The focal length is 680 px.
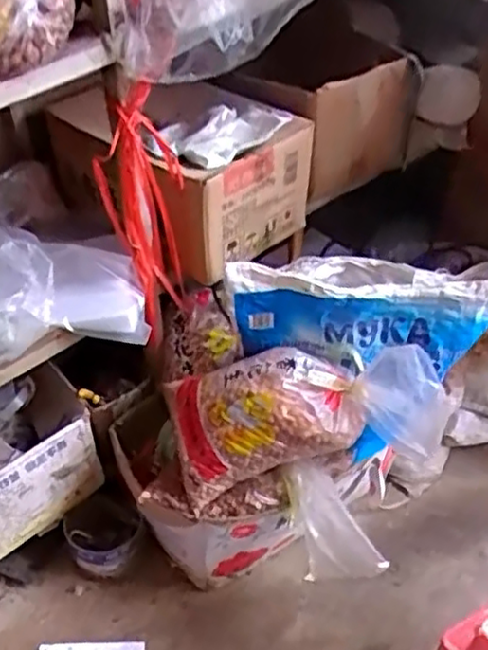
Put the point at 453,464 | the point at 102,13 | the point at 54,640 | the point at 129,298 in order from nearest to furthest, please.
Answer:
the point at 102,13
the point at 129,298
the point at 54,640
the point at 453,464

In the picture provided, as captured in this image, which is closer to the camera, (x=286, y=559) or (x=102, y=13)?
(x=102, y=13)

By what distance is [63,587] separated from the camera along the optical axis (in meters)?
1.195

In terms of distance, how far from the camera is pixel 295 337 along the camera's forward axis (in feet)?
3.663

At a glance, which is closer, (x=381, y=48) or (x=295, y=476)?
(x=295, y=476)

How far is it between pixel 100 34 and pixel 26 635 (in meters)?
0.972

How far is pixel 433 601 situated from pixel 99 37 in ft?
3.533

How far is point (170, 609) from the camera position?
3.872ft

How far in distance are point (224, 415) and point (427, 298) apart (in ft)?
1.143

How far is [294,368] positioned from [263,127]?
1.199 feet

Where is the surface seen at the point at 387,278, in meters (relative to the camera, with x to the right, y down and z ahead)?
(0.211, -0.065, 1.075)

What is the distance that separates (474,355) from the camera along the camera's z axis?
1312 millimetres

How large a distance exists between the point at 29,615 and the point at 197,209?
78.0 cm

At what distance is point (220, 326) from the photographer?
122.8 cm

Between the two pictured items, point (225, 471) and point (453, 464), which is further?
point (453, 464)

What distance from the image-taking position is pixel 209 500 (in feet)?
3.486

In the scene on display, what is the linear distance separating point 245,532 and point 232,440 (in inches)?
6.95

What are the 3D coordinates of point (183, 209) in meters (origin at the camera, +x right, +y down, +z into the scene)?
(-0.092, -0.165, 1.038)

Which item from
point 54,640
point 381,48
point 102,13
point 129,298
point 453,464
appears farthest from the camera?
point 453,464

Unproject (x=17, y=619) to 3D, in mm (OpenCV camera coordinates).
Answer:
(-415, 540, 1164)

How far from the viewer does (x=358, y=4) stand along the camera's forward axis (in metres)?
1.426

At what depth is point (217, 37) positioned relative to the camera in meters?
0.904

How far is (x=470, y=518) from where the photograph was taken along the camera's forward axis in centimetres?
136.6
